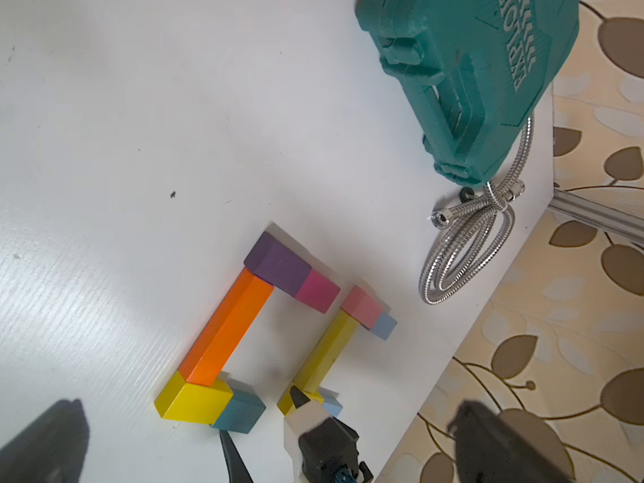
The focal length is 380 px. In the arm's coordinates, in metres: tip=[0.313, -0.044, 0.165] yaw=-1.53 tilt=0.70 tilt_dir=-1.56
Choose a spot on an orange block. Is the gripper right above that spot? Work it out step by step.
Orange block: at (227, 329)
Going straight down, the gripper lands at: (83, 200)
Offset right in the image ≈ 0.072 m
Offset up in the image ≈ -0.121 m
Image right, in the arm's axes = (cos(yaw), sin(yaw)) = (cos(-1.53), sin(-1.53)) = (0.041, -0.999)
Image up, in the arm's axes = (-sin(yaw), cos(yaw)) = (0.999, 0.041)
Move = offset right * image right + offset up * image up = 0.072 * (0.041, -0.999) + (-0.121) * (0.999, 0.041) = (-0.118, -0.077) m
Target = tip + move = (0.313, -0.044) + (-0.118, -0.077) = (0.195, -0.121) m
Length of the move = sqrt((-0.118)^2 + (-0.077)^2) = 0.141 m
Lined up (within 0.02 m)? 0.141 >= 0.02, so no
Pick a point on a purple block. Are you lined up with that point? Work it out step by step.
Purple block: at (277, 265)
Going straight down, the gripper lands at: (83, 200)
Offset right in the image ≈ 0.119 m
Offset up in the image ≈ -0.085 m
Image right, in the arm's axes = (cos(yaw), sin(yaw)) = (cos(-1.53), sin(-1.53)) = (0.041, -0.999)
Image up, in the arm's axes = (-sin(yaw), cos(yaw)) = (0.999, 0.041)
Move = offset right * image right + offset up * image up = 0.119 * (0.041, -0.999) + (-0.085) * (0.999, 0.041) = (-0.080, -0.122) m
Target = tip + move = (0.313, -0.044) + (-0.080, -0.122) = (0.233, -0.166) m
Length of the move = sqrt((-0.080)^2 + (-0.122)^2) = 0.146 m
Lined up (within 0.02 m)? 0.146 >= 0.02, so no
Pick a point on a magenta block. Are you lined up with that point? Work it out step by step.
Magenta block: at (317, 292)
Going straight down, the gripper lands at: (83, 200)
Offset right in the image ≈ 0.164 m
Offset up in the image ≈ -0.135 m
Image right, in the arm's axes = (cos(yaw), sin(yaw)) = (cos(-1.53), sin(-1.53)) = (0.041, -0.999)
Image up, in the arm's axes = (-sin(yaw), cos(yaw)) = (0.999, 0.041)
Move = offset right * image right + offset up * image up = 0.164 * (0.041, -0.999) + (-0.135) * (0.999, 0.041) = (-0.128, -0.169) m
Target = tip + move = (0.313, -0.044) + (-0.128, -0.169) = (0.185, -0.213) m
Length of the move = sqrt((-0.128)^2 + (-0.169)^2) = 0.212 m
Lined up (within 0.02 m)? 0.212 >= 0.02, so no
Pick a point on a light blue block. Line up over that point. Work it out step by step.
Light blue block: at (384, 327)
Going straight down, the gripper lands at: (83, 200)
Offset right in the image ≈ 0.286 m
Offset up in the image ≈ -0.250 m
Image right, in the arm's axes = (cos(yaw), sin(yaw)) = (cos(-1.53), sin(-1.53)) = (0.041, -0.999)
Image up, in the arm's axes = (-sin(yaw), cos(yaw)) = (0.999, 0.041)
Move = offset right * image right + offset up * image up = 0.286 * (0.041, -0.999) + (-0.250) * (0.999, 0.041) = (-0.238, -0.296) m
Target = tip + move = (0.313, -0.044) + (-0.238, -0.296) = (0.075, -0.340) m
Length of the move = sqrt((-0.238)^2 + (-0.296)^2) = 0.380 m
Lined up to begin with (within 0.02 m)? 0.380 >= 0.02, so no
